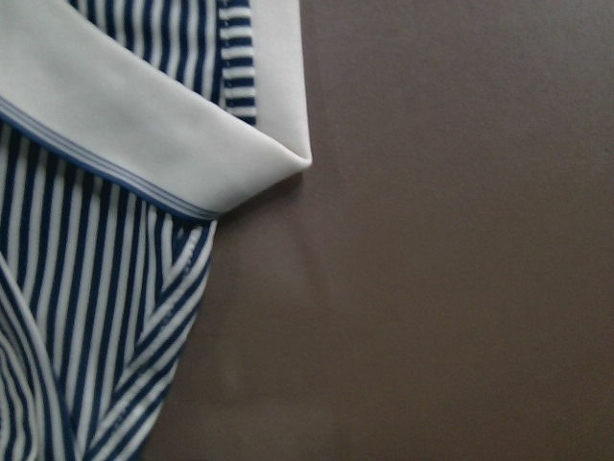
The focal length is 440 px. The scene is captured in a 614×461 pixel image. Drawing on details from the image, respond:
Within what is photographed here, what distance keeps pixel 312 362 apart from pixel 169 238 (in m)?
0.07

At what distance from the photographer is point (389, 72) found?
0.18 m

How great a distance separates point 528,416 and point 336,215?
131mm

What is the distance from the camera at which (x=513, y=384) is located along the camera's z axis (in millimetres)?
201

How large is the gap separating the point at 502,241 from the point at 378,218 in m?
0.06

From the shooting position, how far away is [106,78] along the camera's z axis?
0.497 feet

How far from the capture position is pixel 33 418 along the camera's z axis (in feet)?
0.49

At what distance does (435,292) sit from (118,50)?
153 millimetres

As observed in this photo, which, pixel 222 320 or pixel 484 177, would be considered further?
pixel 484 177

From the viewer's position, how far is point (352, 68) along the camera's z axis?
177mm

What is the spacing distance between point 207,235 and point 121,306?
39 mm

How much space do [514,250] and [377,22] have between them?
11.4 centimetres

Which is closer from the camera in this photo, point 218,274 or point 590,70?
point 218,274

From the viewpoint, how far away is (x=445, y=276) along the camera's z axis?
191 mm

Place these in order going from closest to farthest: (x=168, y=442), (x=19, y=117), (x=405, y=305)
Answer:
(x=19, y=117) → (x=168, y=442) → (x=405, y=305)

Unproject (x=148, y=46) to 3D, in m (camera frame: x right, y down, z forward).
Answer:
(-0.057, -0.065, 0.158)

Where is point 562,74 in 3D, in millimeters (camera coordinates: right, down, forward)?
(115, -70, 200)

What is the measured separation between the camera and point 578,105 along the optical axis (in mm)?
203

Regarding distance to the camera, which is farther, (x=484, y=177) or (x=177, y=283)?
(x=484, y=177)

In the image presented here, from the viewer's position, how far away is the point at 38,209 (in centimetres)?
15.1

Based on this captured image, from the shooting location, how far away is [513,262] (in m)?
0.20

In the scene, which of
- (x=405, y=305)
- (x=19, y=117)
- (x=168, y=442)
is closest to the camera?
(x=19, y=117)

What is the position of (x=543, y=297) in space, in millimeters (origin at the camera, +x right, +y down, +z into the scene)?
(108, 31, 203)
